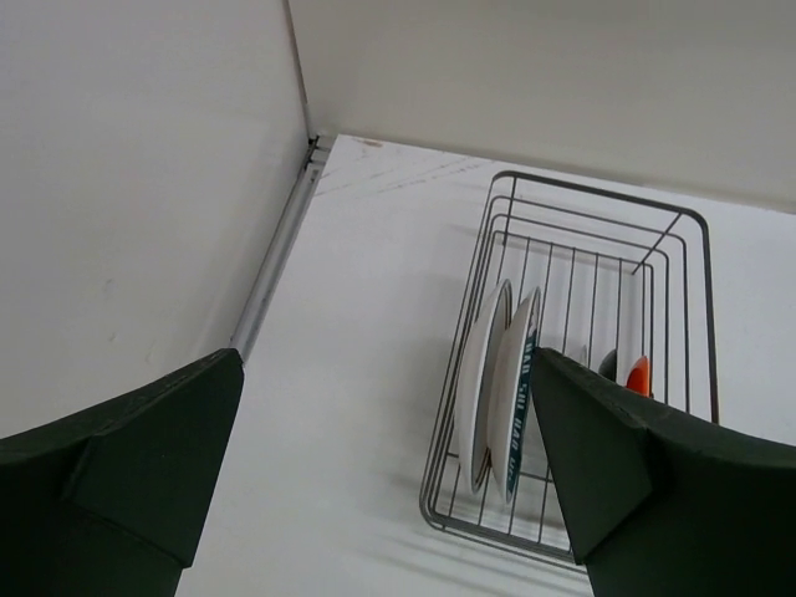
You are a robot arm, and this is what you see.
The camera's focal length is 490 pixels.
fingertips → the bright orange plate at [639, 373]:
377 millimeters.
